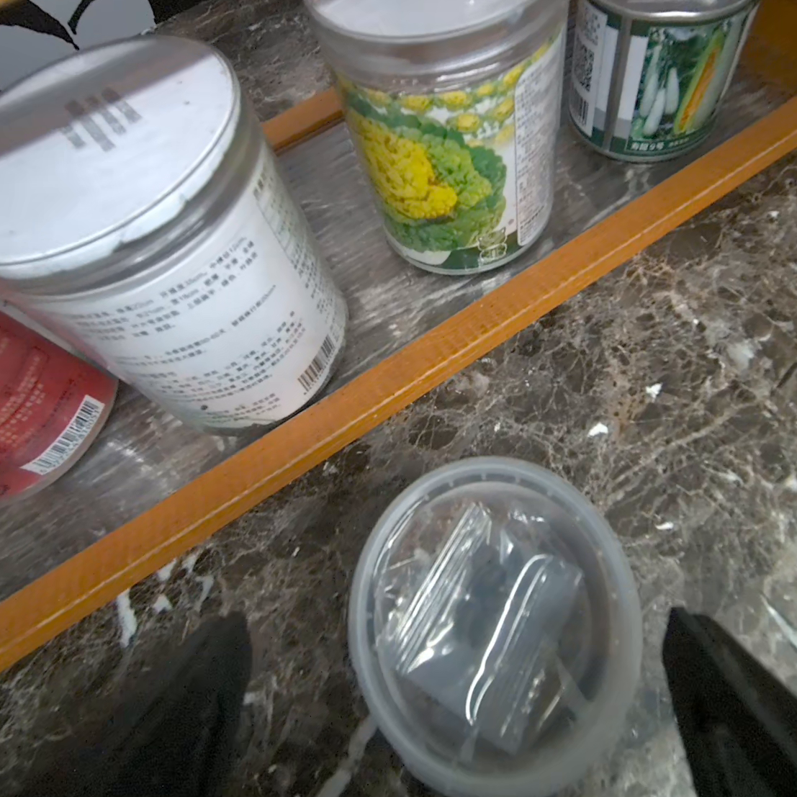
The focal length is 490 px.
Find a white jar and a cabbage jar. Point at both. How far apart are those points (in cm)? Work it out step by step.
White jar: at (107, 196), depth ≈ 11.4 cm
Cabbage jar: at (438, 21), depth ≈ 13.1 cm
Offset in the image plane ≈ 9.2 cm
Depth offset = 13.1 - 11.4 = 1.7 cm
Total distance = sqrt(offset in the image plane^2 + depth offset^2) = sqrt(9.2^2 + 1.7^2) = 9.4 cm
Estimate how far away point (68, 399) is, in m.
0.186
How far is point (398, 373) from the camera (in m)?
0.191
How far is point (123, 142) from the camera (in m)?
0.121
